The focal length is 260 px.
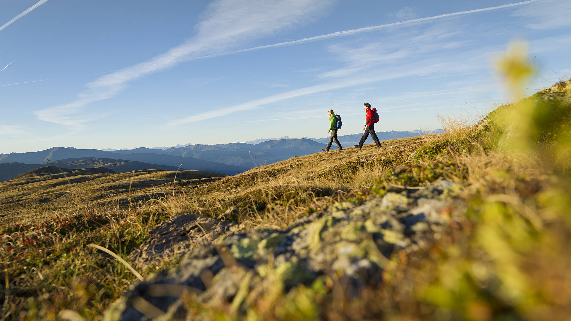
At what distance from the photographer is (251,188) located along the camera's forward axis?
7.80 m

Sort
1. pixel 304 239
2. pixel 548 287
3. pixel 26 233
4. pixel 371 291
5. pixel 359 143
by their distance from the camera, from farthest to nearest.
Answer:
pixel 359 143
pixel 26 233
pixel 304 239
pixel 371 291
pixel 548 287

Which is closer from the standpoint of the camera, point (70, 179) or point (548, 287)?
point (548, 287)

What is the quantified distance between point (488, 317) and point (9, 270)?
18.7 feet

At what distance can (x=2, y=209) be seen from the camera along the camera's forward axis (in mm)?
15852

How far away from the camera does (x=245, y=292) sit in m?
1.59

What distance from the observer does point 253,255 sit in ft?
7.14

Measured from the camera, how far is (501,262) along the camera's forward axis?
116cm

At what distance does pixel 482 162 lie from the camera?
2.99 m

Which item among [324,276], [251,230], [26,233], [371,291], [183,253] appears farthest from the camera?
[26,233]

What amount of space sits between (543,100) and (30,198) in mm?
27940

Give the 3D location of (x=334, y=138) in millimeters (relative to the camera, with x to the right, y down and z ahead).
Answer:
(3818, -1719, 19891)

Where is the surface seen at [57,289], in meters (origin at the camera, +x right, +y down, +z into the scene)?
(-3.04, 1.72, 3.42)

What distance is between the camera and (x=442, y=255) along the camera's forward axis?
4.67ft

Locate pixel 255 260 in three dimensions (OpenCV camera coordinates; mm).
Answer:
(-244, 820, 2094)

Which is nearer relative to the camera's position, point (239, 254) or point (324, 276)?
point (324, 276)

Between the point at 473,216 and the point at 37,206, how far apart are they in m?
22.3

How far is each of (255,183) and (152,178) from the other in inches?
608

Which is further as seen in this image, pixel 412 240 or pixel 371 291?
pixel 412 240

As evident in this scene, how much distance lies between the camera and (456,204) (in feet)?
6.51

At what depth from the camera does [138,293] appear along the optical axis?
6.42ft

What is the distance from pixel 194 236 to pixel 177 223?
0.74 metres

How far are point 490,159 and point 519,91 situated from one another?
87cm
